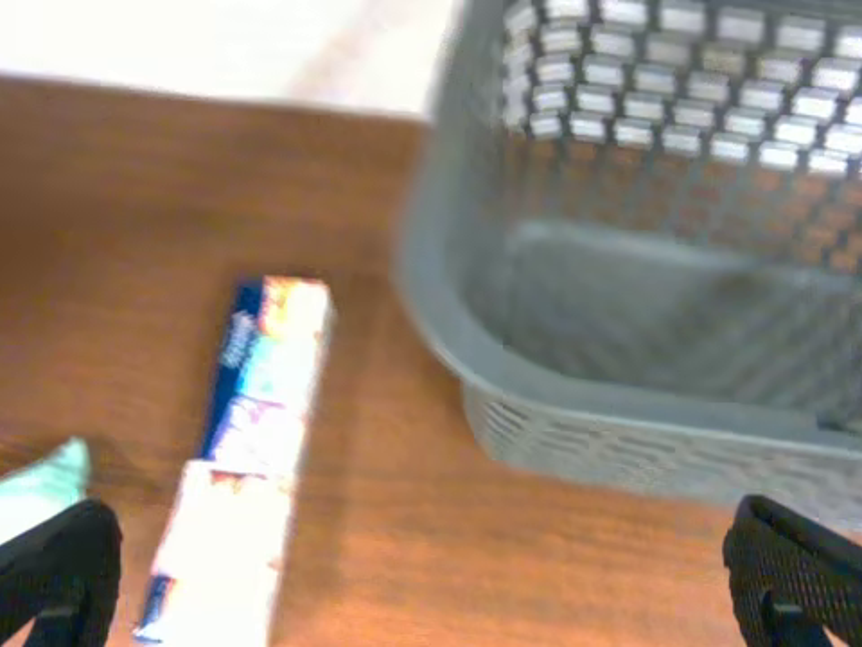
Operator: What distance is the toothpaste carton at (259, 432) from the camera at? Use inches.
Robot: 16.2 inches.
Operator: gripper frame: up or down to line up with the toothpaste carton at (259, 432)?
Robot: Down.
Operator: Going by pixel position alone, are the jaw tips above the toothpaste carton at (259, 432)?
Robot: No.
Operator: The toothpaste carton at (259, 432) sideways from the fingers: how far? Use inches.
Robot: 5.2 inches left.
